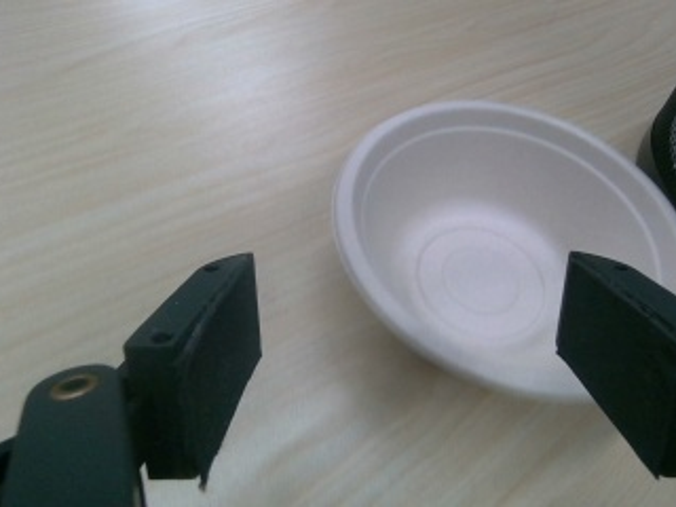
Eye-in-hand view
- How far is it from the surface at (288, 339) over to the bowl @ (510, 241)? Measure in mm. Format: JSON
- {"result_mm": 117}
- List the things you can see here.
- A white bowl, a light wood-grain surface, dark gripper jaws and part of a black object at the right edge.
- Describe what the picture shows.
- An empty white bowl sits on a pale wood-grain surface, with the gripper's dark jaws in the foreground and a black object partly visible at the right edge.
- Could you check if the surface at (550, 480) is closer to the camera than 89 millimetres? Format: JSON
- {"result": false}
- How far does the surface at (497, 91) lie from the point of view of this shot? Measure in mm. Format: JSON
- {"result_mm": 291}
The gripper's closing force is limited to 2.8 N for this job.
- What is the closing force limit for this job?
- The closing force limit is 2.8 N.
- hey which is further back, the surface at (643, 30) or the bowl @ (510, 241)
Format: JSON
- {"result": "surface at (643, 30)"}
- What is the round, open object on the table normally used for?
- Holding food
